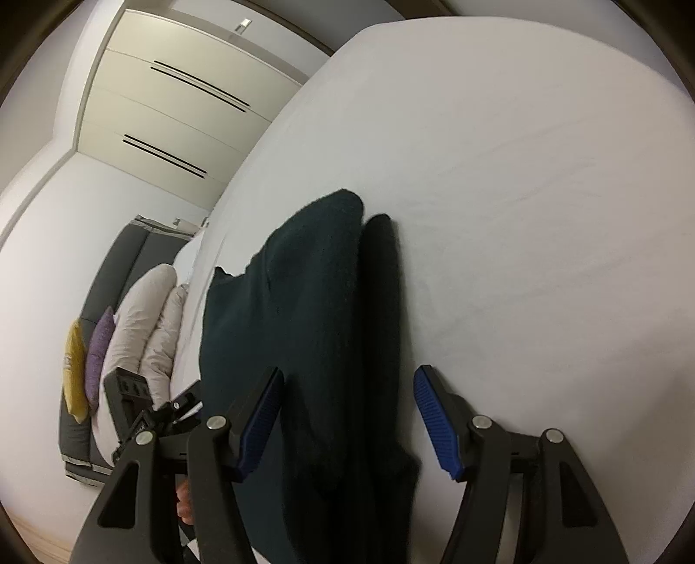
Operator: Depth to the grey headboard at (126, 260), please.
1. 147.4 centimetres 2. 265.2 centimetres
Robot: 1. 147.4 centimetres
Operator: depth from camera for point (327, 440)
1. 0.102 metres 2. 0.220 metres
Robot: 1. 0.102 metres
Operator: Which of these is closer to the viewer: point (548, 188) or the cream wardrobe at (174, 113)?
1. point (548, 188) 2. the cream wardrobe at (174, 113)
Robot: 1. point (548, 188)
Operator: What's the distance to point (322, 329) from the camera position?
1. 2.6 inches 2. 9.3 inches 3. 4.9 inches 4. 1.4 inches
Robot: 3. 4.9 inches
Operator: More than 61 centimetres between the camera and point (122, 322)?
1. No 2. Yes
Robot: 2. Yes
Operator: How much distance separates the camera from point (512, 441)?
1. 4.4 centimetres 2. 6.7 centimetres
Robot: 2. 6.7 centimetres
